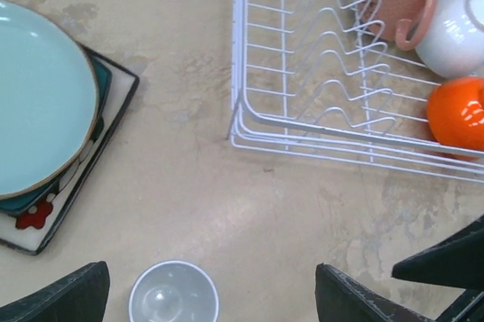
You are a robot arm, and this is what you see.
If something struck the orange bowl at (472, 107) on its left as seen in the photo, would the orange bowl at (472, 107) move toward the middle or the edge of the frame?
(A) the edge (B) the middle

A

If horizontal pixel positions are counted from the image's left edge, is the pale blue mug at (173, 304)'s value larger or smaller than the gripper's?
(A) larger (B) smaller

B

